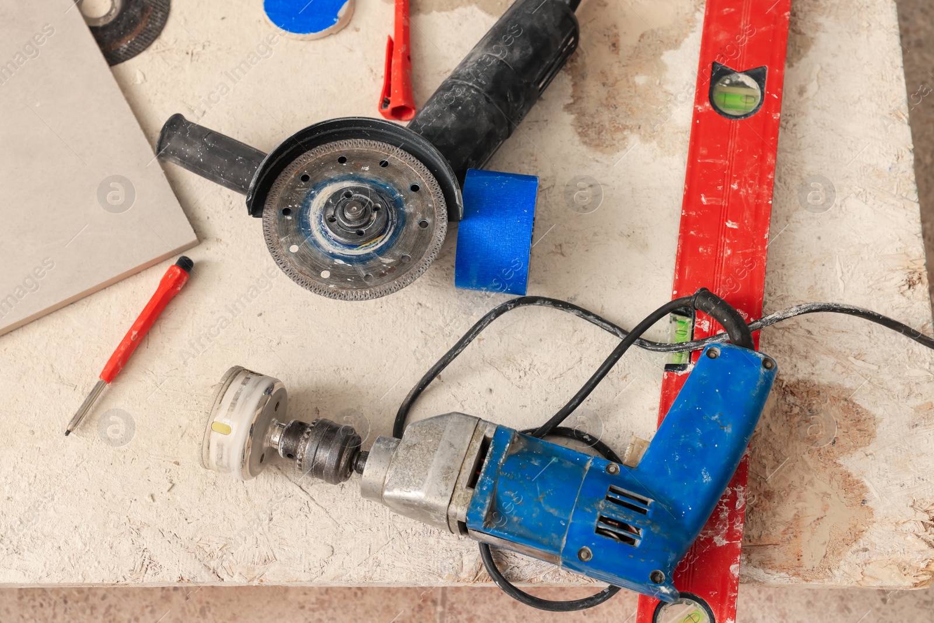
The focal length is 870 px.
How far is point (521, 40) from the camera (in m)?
0.63
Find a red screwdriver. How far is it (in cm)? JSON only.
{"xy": [135, 333], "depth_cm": 64.0}
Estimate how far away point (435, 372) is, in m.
0.62
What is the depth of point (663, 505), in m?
0.53
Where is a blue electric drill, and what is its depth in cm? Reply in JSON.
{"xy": [529, 468], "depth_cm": 53.2}
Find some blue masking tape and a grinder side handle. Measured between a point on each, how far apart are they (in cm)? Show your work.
Blue masking tape: pixel (495, 232), depth ≈ 59.3 cm
Grinder side handle: pixel (208, 153), depth ≈ 62.1 cm
Gap across the image ≈ 21.3 cm
Depth gap = 62.1 − 59.3 = 2.8 cm
Total distance = √(gap across the image² + depth gap²) = √(21.3² + 2.8²) = 21.5 cm
